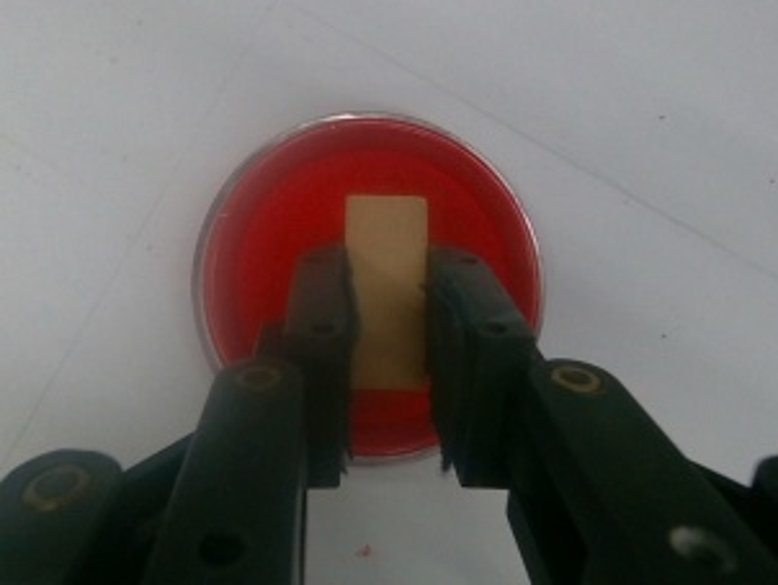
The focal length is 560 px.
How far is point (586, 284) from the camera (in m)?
0.15
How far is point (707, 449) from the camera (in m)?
0.15
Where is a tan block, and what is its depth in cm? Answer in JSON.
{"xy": [387, 287], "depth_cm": 9.6}
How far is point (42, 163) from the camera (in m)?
0.14
